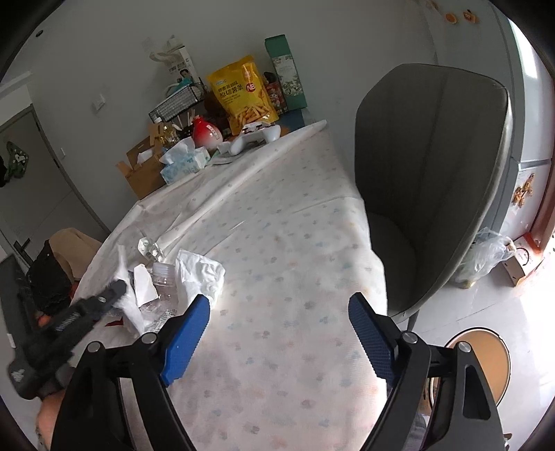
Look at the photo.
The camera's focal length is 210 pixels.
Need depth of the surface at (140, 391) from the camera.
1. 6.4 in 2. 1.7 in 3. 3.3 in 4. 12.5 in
2. 1.7 in
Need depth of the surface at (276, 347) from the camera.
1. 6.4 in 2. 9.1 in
1. 6.4 in
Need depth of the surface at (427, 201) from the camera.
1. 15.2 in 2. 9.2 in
1. 15.2 in
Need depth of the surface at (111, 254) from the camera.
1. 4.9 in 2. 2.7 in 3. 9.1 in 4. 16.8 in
4. 16.8 in
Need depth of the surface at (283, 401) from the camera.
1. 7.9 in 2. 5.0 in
2. 5.0 in
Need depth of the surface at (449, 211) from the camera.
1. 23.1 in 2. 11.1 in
2. 11.1 in
